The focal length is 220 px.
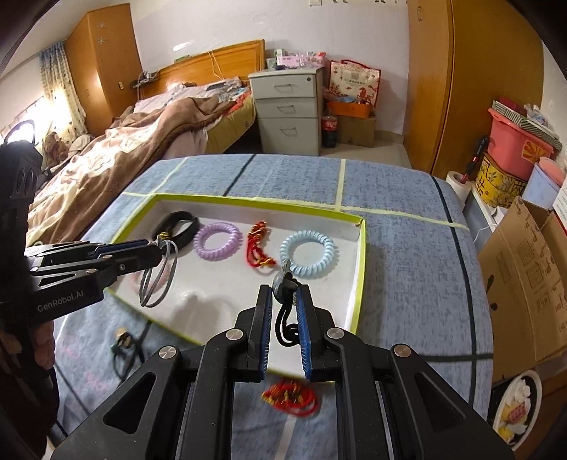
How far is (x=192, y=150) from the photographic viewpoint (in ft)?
2.497

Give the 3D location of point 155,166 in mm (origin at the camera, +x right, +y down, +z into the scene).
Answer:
(-281, -158, 405)

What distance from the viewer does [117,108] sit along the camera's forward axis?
4.547ft

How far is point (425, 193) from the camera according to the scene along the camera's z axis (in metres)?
0.256

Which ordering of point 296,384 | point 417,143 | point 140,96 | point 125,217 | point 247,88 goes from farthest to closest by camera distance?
1. point 140,96
2. point 247,88
3. point 417,143
4. point 125,217
5. point 296,384

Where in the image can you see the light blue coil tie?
(307, 253)

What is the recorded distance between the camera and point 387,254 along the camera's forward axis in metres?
0.203

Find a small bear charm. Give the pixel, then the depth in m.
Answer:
(282, 280), 0.120 m

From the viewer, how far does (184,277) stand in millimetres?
207

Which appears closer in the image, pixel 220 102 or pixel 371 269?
pixel 371 269

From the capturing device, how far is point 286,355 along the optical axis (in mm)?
150

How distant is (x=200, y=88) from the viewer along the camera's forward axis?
1.267 m

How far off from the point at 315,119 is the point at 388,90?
682 mm

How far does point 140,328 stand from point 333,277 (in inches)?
7.75

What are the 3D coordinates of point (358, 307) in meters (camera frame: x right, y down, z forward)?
(0.053, 0.049, 0.140)

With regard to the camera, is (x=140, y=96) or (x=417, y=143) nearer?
(x=417, y=143)

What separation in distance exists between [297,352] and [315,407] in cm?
4.8

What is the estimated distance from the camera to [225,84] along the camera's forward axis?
121.0 centimetres

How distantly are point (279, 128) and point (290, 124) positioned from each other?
0.274 ft
